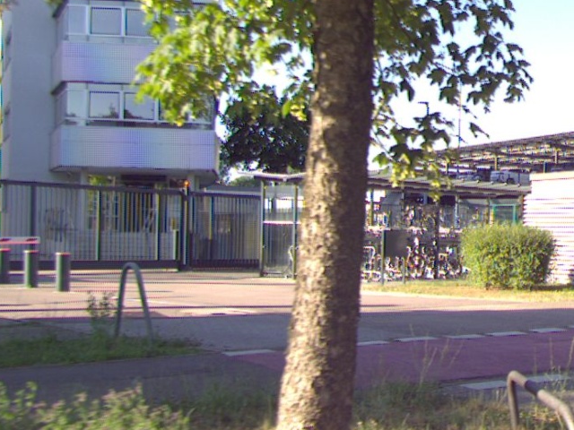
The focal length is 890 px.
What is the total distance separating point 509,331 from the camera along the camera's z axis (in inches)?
426

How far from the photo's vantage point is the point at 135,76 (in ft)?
21.3

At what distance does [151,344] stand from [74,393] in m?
2.56

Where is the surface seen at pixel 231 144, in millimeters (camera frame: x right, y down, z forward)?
(-3121, -4173, 57318)

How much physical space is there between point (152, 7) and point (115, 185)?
2268 cm

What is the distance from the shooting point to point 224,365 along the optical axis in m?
6.60

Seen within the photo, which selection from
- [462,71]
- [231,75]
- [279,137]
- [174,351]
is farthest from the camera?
[279,137]

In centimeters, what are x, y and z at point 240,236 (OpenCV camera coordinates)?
(-143, 73, 3111)

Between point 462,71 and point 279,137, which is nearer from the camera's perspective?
point 462,71

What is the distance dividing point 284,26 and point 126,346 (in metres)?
5.23

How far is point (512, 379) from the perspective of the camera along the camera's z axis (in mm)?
7600

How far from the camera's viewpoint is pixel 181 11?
20.4 ft

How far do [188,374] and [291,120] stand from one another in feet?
162

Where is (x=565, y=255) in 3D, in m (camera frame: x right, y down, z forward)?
(7.46, 1.04, 23.15)

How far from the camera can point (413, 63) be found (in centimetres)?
536

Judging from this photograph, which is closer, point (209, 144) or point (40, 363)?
point (40, 363)

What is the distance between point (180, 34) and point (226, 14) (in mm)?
407

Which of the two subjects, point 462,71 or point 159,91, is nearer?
point 462,71

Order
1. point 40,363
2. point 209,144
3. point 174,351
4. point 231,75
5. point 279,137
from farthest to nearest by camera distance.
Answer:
point 279,137
point 209,144
point 174,351
point 40,363
point 231,75

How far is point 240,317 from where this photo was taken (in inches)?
515

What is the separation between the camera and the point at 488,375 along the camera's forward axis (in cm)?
788

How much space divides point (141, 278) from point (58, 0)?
6570 mm

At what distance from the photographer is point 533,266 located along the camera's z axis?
66.5 feet
